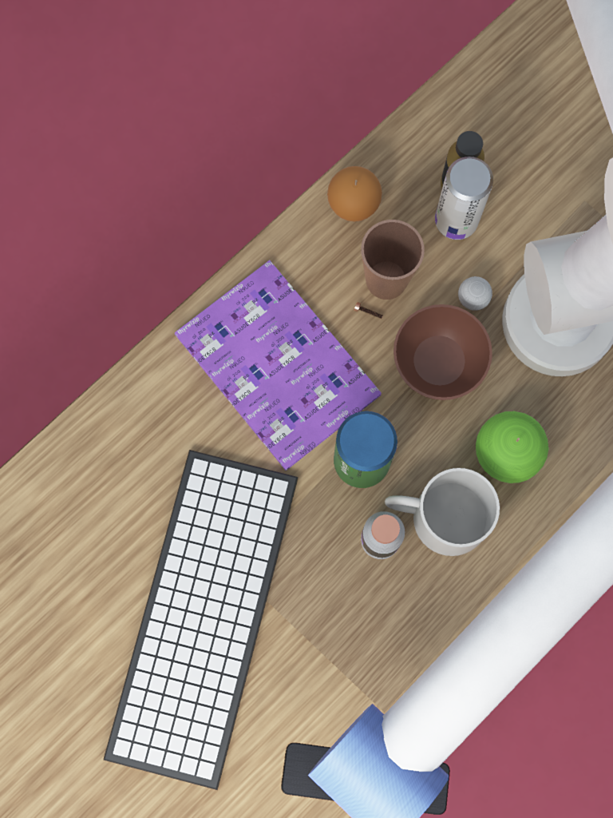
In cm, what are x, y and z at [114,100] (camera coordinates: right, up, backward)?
(-36.9, 59.3, -256.3)

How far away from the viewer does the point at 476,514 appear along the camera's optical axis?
5.027 ft

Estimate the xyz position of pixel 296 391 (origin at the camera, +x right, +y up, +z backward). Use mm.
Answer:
(-12, 20, -1558)

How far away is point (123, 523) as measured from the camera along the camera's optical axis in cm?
153.4

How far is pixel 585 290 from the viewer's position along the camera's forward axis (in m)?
1.32

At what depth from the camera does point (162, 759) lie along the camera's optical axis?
4.791ft

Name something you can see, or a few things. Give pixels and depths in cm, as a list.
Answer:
- bowl (442,351): 157.4 cm

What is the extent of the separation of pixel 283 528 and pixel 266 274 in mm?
305

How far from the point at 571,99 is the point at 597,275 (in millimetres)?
468

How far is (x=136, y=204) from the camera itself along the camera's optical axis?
2.52 meters

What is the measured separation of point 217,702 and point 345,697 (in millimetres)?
143

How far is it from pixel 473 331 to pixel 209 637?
46.4 centimetres

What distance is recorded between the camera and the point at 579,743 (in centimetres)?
230.6

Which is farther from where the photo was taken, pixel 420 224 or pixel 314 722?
pixel 420 224

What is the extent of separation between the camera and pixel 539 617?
3.434ft

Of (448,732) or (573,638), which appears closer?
(448,732)

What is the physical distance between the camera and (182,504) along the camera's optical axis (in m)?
1.52

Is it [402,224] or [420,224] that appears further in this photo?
[420,224]
